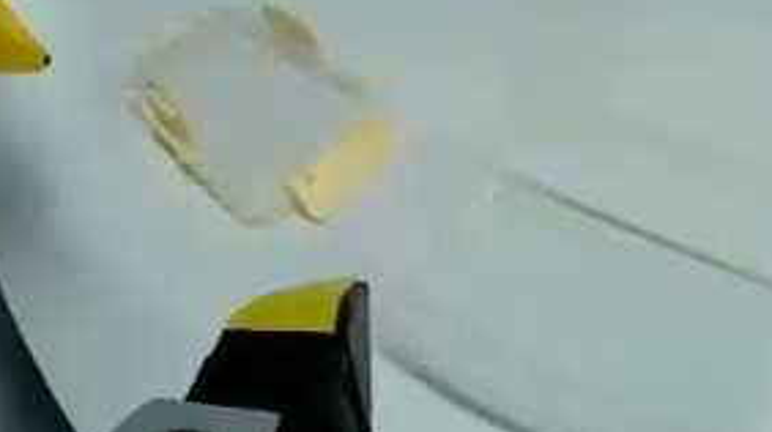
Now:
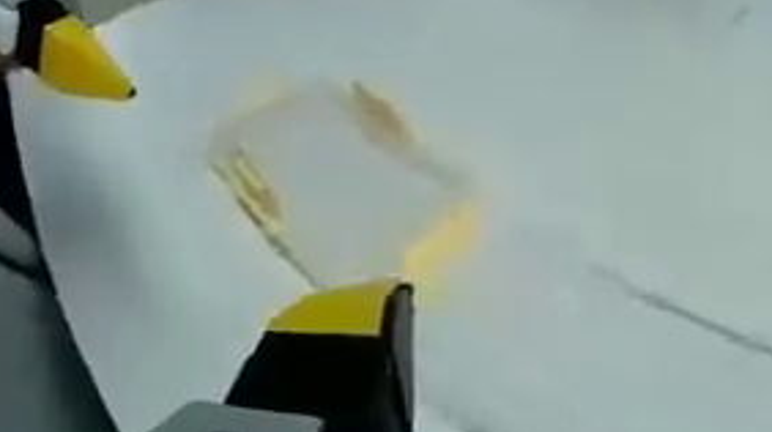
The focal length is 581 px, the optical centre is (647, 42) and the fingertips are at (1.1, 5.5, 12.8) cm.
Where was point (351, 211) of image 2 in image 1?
[262, 132]
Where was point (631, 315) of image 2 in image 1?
[555, 227]
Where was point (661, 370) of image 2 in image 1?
[588, 281]
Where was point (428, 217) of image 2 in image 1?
[338, 129]
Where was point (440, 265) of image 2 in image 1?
[351, 176]
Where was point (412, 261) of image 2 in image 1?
[320, 171]
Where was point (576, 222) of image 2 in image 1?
[494, 135]
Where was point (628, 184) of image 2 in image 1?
[546, 94]
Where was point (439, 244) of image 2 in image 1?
[349, 155]
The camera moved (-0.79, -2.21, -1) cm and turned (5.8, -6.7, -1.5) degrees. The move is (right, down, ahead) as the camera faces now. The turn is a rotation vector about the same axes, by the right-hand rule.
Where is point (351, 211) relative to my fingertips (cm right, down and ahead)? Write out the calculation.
Match in image 1: (262, 132)
Lens distortion: too large to triangulate
Depth by eye ≈ 28.1 cm
Right of the camera ≈ -16.3 cm
Down from the camera ≈ 9.4 cm
From the fingertips = (right, down, depth) - fingertips = (-16.3, 9.4, 28.1) - (1.1, 5.5, 12.8) = (-17.4, 3.9, 15.3) cm
Is that point where the fingertips would close? no
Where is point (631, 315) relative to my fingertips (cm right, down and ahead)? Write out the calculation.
Match in image 1: (555, 227)
Lens distortion: too large to triangulate
Depth by eye ≈ 25.3 cm
Right of the camera ≈ -0.8 cm
Down from the camera ≈ 12.9 cm
From the fingertips = (right, down, depth) - fingertips = (-0.8, 12.9, 25.3) - (1.1, 5.5, 12.8) = (-1.9, 7.4, 12.5) cm
Is that point where the fingertips would close? no
